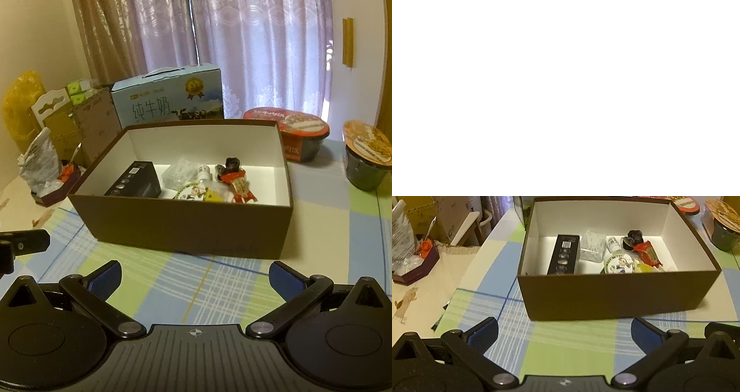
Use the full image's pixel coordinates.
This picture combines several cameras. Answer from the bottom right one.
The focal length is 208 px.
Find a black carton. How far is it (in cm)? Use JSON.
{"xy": [565, 257], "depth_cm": 35.7}
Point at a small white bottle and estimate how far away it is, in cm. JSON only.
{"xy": [613, 244], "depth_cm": 49.3}
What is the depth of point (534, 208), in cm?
45.1
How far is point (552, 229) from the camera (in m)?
0.51
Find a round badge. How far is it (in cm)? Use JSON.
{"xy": [619, 264], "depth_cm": 40.4}
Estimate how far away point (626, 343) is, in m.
0.33
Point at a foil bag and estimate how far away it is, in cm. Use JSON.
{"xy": [402, 247], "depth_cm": 80.1}
